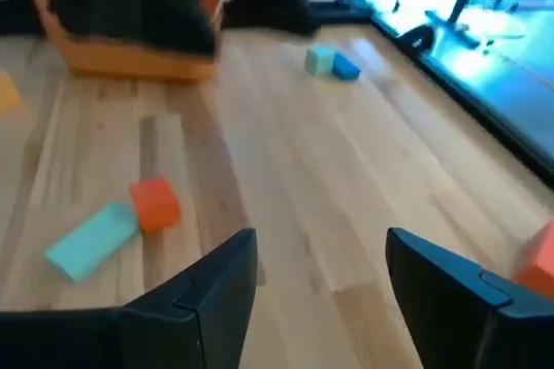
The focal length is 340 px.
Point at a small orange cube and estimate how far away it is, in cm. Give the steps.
Pixel: (154, 197)
Opposite edges: (149, 179), (163, 228)
Apparent span = sqrt((163 - 149)^2 + (228 - 179)^2) = 51 px
Real span: about 4.1 cm
Depth = focal length * real span / apparent span = 340 * 4.1 / 51 = 27.3 cm
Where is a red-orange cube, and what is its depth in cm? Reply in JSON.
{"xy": [548, 272], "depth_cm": 25.2}
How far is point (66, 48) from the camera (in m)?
0.385
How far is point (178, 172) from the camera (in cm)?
32.2
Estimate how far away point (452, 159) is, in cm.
38.0
